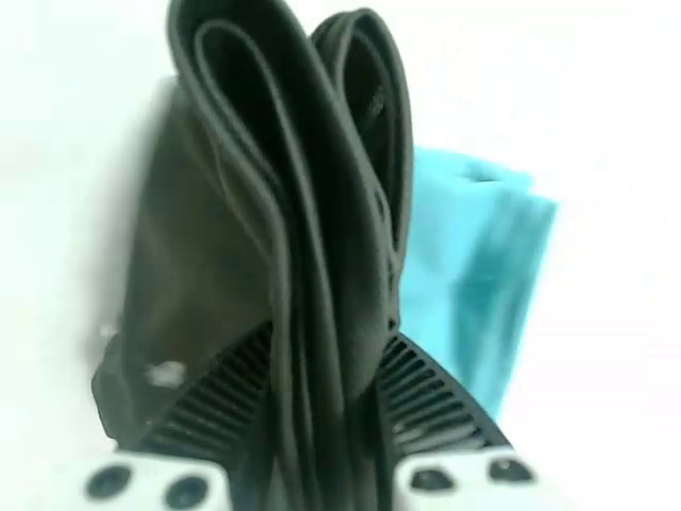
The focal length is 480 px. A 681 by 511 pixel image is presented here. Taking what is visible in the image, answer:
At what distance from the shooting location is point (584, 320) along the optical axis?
0.28m

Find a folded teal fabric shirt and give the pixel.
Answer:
(474, 245)

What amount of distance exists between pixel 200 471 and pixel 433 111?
23.1cm

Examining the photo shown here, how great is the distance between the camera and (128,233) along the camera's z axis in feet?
0.75

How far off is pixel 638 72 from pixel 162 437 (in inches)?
12.82

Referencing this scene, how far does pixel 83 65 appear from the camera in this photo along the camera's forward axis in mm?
226

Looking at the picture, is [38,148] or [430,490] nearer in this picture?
[430,490]

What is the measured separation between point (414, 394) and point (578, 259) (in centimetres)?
22.0

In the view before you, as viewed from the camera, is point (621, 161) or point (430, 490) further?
point (621, 161)

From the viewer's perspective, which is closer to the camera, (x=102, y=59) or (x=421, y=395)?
(x=421, y=395)

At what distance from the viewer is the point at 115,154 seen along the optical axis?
0.750 ft

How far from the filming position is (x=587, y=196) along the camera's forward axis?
0.929 feet

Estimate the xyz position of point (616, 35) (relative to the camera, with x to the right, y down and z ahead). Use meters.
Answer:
(0.160, -0.132, 0.289)

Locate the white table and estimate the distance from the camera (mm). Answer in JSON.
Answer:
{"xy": [607, 96], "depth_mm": 288}

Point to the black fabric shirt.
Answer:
[288,160]

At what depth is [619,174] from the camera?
288 mm

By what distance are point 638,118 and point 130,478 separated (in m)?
0.33

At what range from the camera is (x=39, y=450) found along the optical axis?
0.22m

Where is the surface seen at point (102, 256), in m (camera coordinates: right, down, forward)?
(-0.116, 0.000, 0.226)

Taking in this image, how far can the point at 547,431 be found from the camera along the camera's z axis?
274mm
